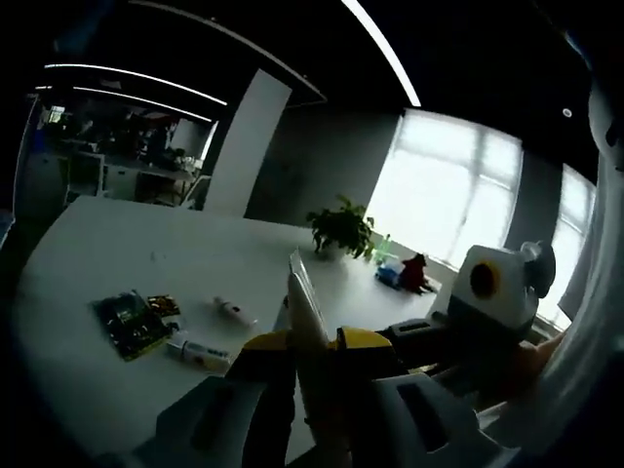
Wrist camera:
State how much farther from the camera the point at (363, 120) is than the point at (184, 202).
1.14 m.

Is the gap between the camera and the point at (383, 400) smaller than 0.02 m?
Nope.

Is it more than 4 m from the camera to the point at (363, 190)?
Nope.

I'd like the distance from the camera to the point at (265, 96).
2.51 m.

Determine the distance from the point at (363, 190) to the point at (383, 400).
2.79 m.

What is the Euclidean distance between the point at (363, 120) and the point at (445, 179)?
1.52 m.

